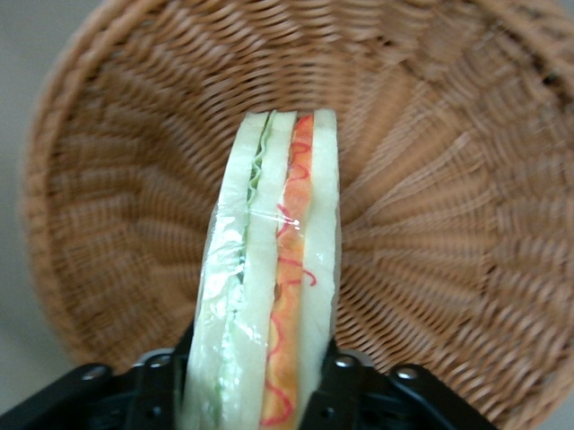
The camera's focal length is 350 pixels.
Operator: What's the z-distance of the sandwich @ (270, 296) from the camera? Roughly is fine.
Robot: It's about 5 inches away.
Operator: What's the distance between the surface at (255, 211) and the surface at (231, 396)? Roughly is fine.
Robot: I'd say 3 inches.
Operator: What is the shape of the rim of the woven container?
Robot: The rim of the woven container is round.
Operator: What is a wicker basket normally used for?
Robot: A wicker basket is normally used for holding, storing or carrying items.
Operator: Checking: how far is the sandwich @ (270, 296) from the surface at (432, 266)? Roughly is fine.
Robot: It comes to 5 inches.
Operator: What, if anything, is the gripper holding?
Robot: The gripper is holding a sandwich in clear plastic wrapping.
